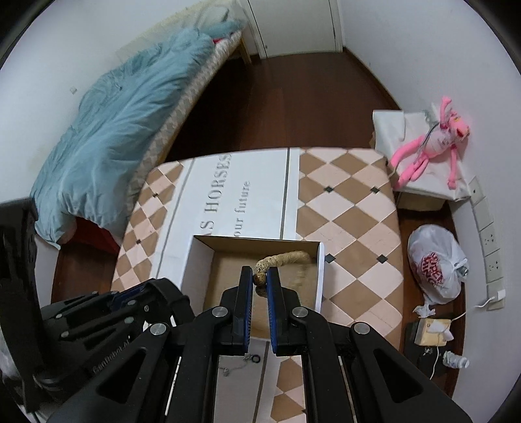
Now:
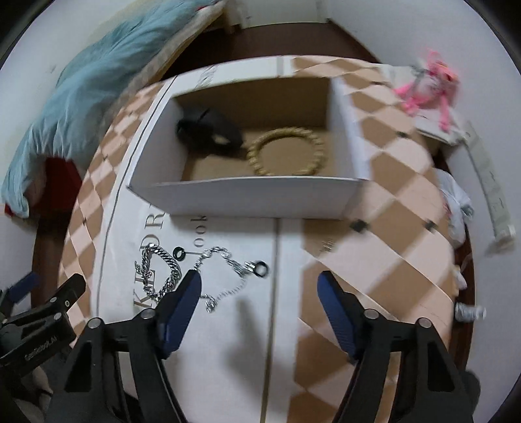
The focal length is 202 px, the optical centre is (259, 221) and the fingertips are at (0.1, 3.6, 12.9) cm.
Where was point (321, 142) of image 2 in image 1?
[308, 270]
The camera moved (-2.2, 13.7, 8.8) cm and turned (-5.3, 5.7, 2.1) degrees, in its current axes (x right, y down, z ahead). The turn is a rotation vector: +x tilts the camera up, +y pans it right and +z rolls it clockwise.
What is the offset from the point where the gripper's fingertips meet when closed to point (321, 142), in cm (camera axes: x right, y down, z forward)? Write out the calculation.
In image 1: (308, 270)
Lens distortion: too large to triangulate
Depth by eye ≈ 19.6 cm
Right of the camera ≈ 6.6 cm
Down from the camera ≈ -8.4 cm
Offset = (right, down, depth) - fingertips = (6.6, -8.4, 19.6) - (0.1, 3.6, 12.9) = (6.5, -12.0, 6.7) cm
Would the fingertips close on that exact spot? no
